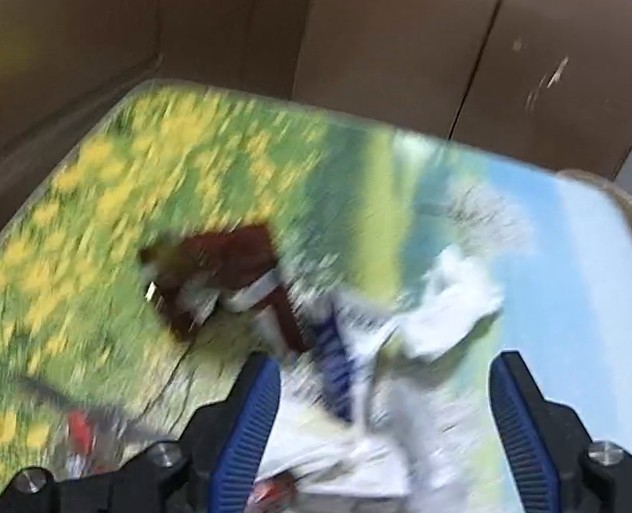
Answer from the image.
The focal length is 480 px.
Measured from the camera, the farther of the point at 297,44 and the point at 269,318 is the point at 297,44.
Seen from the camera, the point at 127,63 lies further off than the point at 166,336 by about 298 mm.
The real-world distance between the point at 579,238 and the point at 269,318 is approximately 342 mm.
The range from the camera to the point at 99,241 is 346 mm.
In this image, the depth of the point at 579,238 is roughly 439 mm.
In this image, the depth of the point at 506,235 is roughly 424 mm.
